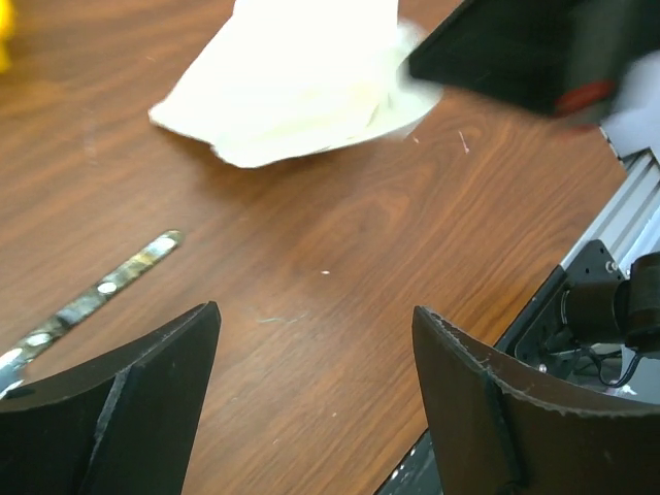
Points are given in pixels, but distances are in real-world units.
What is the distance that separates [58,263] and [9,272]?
0.99 inches

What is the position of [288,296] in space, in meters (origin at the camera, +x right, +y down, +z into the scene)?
(-0.038, 0.035, 0.313)

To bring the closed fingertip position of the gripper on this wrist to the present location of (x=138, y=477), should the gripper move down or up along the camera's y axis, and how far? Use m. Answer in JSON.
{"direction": "down", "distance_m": 0.026}

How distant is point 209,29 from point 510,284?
366 millimetres

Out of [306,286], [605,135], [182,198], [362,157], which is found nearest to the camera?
[182,198]

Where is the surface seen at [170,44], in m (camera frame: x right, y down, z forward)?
(-0.128, -0.159, 0.307)

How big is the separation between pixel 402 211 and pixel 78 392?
1.066 ft

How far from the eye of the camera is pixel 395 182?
0.375 metres

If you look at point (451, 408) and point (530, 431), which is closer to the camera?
point (530, 431)

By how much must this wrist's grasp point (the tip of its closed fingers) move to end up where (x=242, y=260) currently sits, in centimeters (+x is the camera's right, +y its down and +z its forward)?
(-6.2, -1.7, 15.5)

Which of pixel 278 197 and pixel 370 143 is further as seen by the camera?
pixel 370 143

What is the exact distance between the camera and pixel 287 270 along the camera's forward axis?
31.6 centimetres

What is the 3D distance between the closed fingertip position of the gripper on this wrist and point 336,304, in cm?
18.2

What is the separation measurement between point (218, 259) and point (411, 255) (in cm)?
17.2

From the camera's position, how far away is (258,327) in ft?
0.983

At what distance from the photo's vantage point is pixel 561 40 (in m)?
0.143

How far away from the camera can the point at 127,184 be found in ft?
0.913

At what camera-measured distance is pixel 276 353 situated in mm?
302

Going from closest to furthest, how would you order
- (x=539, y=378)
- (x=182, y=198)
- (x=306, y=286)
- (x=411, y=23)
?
(x=539, y=378) → (x=182, y=198) → (x=306, y=286) → (x=411, y=23)

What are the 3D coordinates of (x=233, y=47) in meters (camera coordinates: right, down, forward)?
(-0.084, -0.165, 0.324)

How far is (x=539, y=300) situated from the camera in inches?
16.66

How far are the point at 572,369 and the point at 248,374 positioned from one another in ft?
1.113

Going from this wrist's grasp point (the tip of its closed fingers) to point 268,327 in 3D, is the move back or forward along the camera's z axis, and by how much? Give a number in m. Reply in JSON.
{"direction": "forward", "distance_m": 0.155}

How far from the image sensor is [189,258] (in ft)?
0.943

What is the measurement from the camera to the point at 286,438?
0.966ft

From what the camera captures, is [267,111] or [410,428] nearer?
[267,111]

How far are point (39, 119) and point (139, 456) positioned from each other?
267 millimetres
